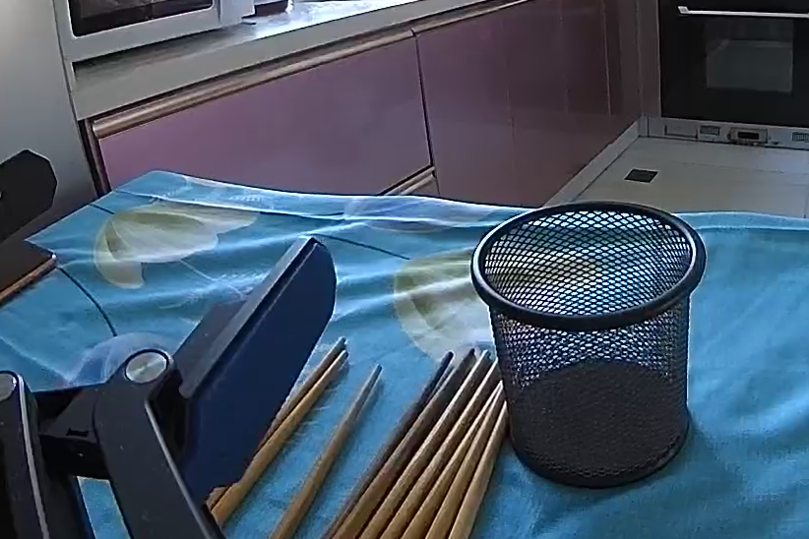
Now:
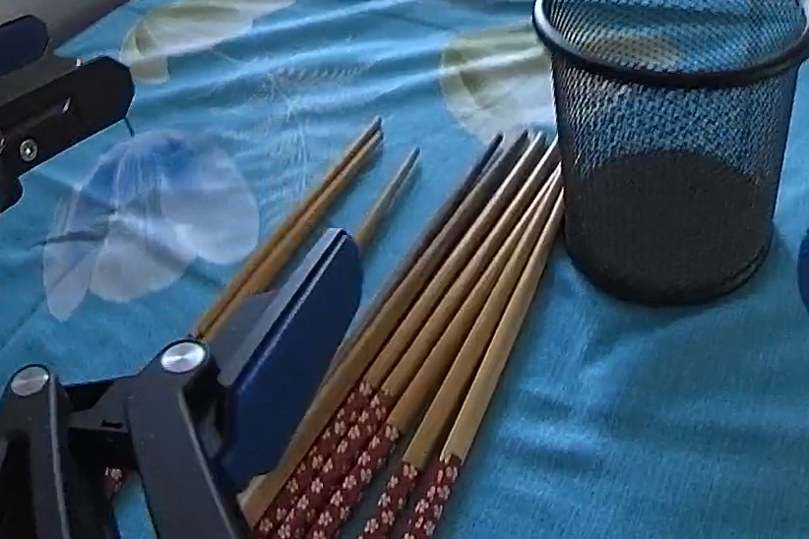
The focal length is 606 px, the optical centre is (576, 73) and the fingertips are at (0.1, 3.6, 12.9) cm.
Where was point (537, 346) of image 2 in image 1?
[493, 525]
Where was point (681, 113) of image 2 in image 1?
[596, 341]
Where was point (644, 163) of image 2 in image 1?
[572, 375]
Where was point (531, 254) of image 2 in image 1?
[483, 453]
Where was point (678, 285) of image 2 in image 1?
[608, 471]
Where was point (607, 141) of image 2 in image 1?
[539, 363]
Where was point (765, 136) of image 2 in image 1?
[669, 350]
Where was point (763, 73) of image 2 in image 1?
[648, 313]
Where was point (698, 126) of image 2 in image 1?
[611, 348]
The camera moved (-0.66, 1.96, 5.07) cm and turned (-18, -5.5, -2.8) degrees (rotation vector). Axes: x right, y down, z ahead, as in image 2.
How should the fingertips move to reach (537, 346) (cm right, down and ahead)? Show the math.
In image 1: (493, 525)
Lens distortion: too large to triangulate
Estimated depth ~ 18.8 cm
Right of the camera ~ -1.3 cm
Down from the camera ~ 9.1 cm
From the fingertips = (right, down, depth) - fingertips = (-1.3, 9.1, 18.8) - (0.1, 3.6, 12.9) = (-1.4, 5.5, 5.9) cm
Between the fingers? no
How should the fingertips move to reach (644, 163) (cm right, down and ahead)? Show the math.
In image 1: (572, 375)
Lens distortion: too large to triangulate
Estimated depth ~ 17.2 cm
Right of the camera = (x - centre x) * depth / focal length = (644 - 576) * 17.2 / 606 = 1.9 cm
Down from the camera = (y - centre y) * depth / focal length = (163 - 73) * 17.2 / 606 = 2.6 cm
From the fingertips = (right, down, depth) - fingertips = (1.9, 2.6, 17.2) - (0.1, 3.6, 12.9) = (1.8, -1.0, 4.3) cm
Between the fingers? no
